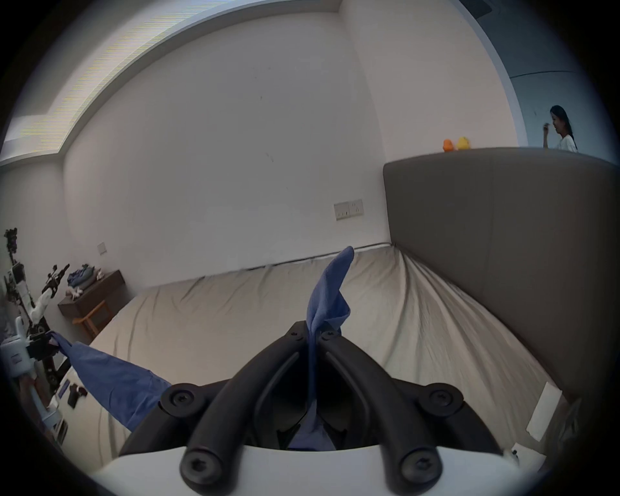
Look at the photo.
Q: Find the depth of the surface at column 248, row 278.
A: approximately 101.2 cm
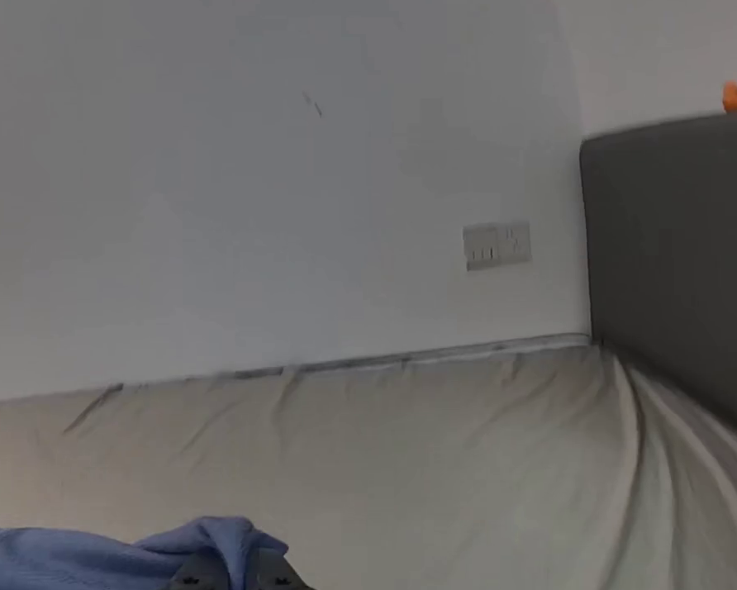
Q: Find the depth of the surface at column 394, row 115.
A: approximately 108.7 cm
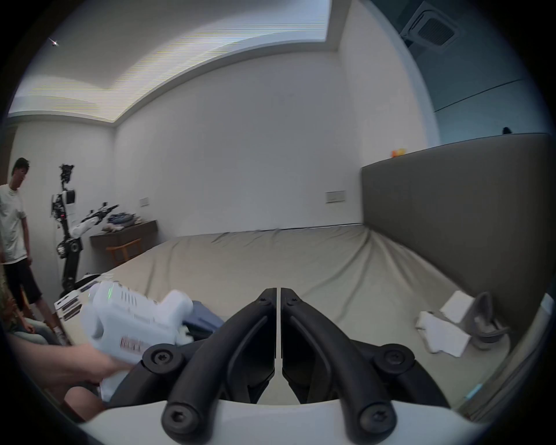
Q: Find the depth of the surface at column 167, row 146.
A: approximately 144.6 cm
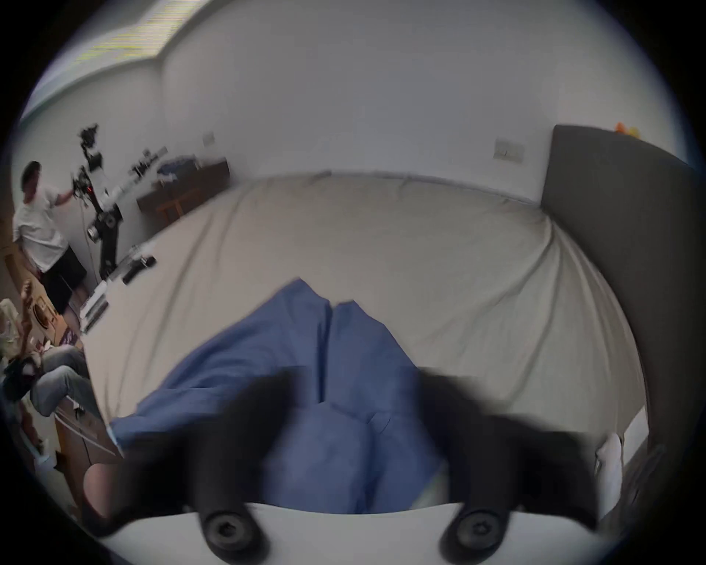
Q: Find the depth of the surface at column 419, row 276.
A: approximately 41.5 cm
